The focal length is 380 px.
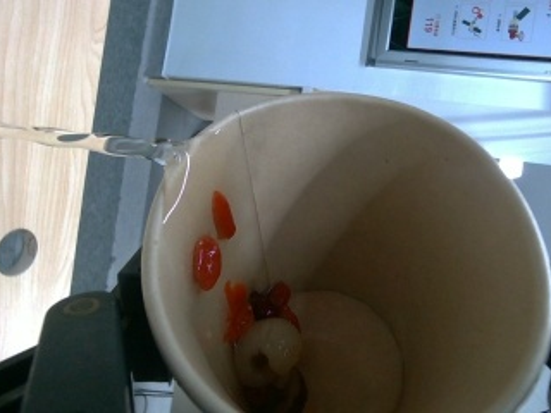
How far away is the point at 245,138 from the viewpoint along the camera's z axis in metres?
0.095

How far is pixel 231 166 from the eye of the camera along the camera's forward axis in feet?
0.313

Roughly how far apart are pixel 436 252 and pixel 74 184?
1.519 ft

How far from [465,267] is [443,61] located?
1.495 meters

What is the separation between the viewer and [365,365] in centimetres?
13.3

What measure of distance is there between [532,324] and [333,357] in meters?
0.083

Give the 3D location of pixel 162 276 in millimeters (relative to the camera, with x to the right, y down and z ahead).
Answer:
(-21, 13, 72)

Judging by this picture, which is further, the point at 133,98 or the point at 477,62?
the point at 133,98

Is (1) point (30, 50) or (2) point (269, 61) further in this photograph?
(2) point (269, 61)

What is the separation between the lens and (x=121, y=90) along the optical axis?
1433 millimetres

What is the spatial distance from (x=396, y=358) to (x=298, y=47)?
4.837 feet

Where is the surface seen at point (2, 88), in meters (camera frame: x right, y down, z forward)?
(-0.254, -0.110, 0.356)

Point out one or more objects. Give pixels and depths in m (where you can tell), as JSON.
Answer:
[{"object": "thin clear stream", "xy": [55, 136]}, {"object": "paper cup", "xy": [357, 258], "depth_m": 0.146}]

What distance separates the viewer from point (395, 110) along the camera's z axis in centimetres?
9.3

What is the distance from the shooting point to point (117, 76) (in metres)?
1.402

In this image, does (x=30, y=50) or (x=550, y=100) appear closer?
(x=30, y=50)

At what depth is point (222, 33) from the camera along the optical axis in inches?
59.39

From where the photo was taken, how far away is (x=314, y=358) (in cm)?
13.4
